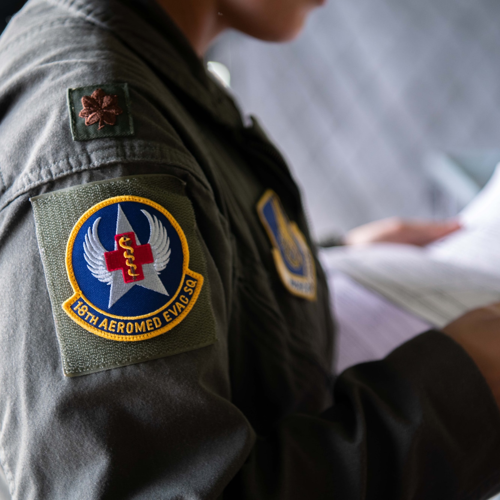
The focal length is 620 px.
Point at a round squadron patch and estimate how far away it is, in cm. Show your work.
Position in the image: (128, 269)
Endpoints: (118, 196), (139, 338)
Apparent size = sqrt((139 - 118)^2 + (338 - 196)^2) = 144 px
Real size: about 8.1 cm
Distance = focal length * real size / apparent size = 620 * 8.1 / 144 = 34.9 cm
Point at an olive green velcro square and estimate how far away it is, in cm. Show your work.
Position in the image: (62, 287)
Endpoints: (92, 182), (147, 359)
Apparent size = sqrt((147 - 92)^2 + (359 - 182)^2) = 185 px
Real size: about 10.3 cm
Distance = focal length * real size / apparent size = 620 * 10.3 / 185 = 34.5 cm
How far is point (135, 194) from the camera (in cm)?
34.9
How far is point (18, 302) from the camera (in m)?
0.344
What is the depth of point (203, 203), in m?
0.386
